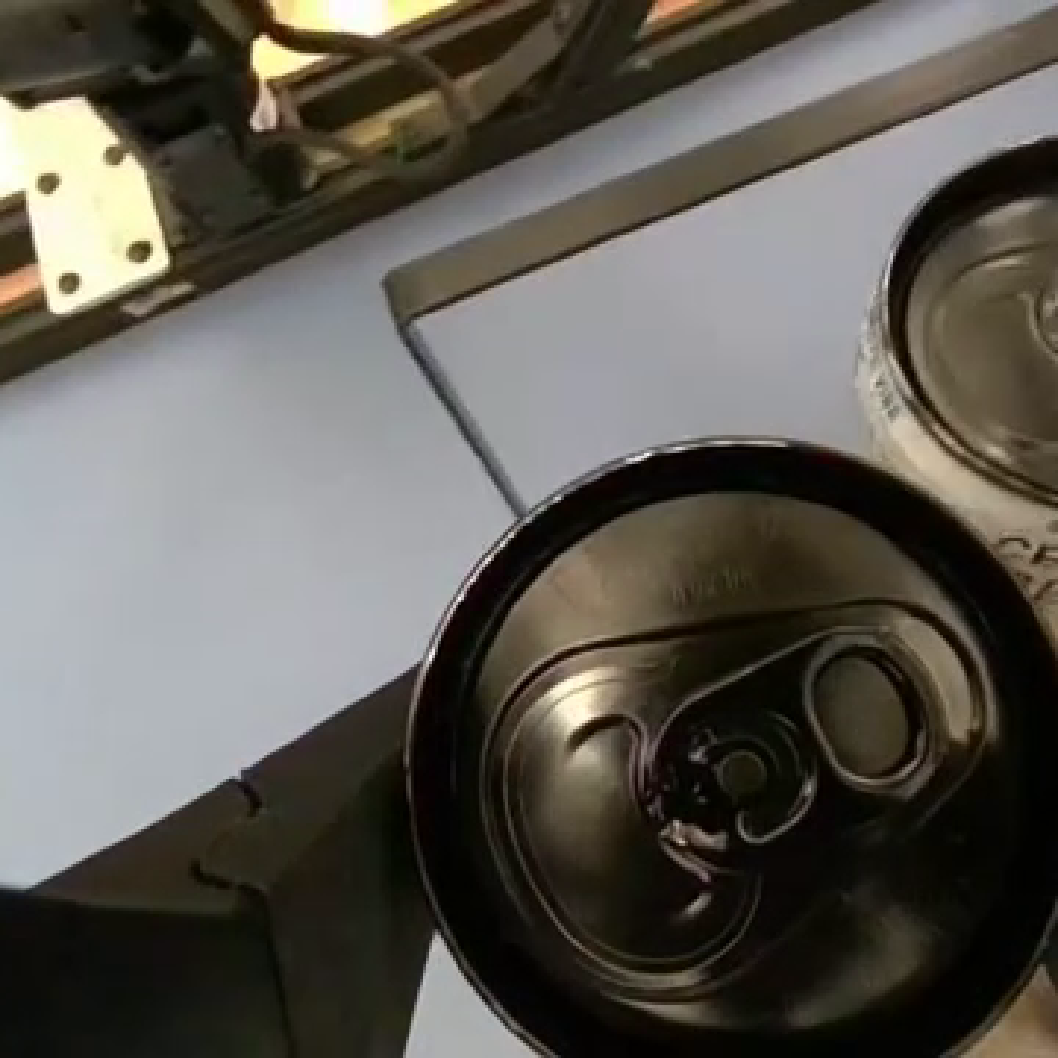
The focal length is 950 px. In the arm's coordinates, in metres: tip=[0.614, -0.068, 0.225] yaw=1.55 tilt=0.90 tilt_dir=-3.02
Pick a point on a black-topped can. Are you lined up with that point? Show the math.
Black-topped can: pixel (747, 771)
Spot straight below the gripper: (719, 701)
Error right in the image ≈ 0.004 m
Error up in the image ≈ -0.015 m
Image right, in the arm's axes = (cos(yaw), sin(yaw)) = (cos(1.55), sin(1.55)) = (0.021, 1.000)
Image up, in the arm's axes = (-sin(yaw), cos(yaw)) = (-1.000, 0.021)
Move = error right * image right + error up * image up = 0.004 * (0.021, 1.000) + (-0.015) * (-1.000, 0.021) = (0.015, 0.004) m
Target = tip + move = (0.614, -0.068) + (0.015, 0.004) = (0.629, -0.064) m
Length of the move = sqrt(0.015^2 + 0.004^2) = 0.016 m
Lined up (within 0.02 m)? 0.016 < 0.02, so yes
